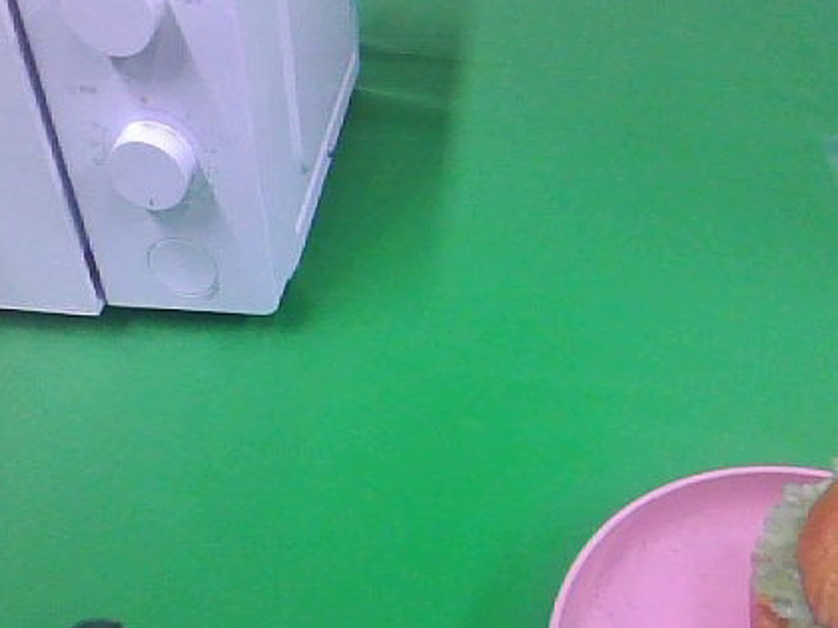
Considering only the image's vertical axis, the way the round button at column 184, row 266 lies from the knob at column 148, row 160 is down.
Measured against the pink round plate at column 655, row 595, the round button at column 184, row 266 falls to the left in the image.
Toward the pink round plate at column 655, row 595, the round button at column 184, row 266 must move in the image in this vertical direction: down.
Relative to the knob at column 148, row 160, the pink round plate at column 655, row 595 is on the right in the image.
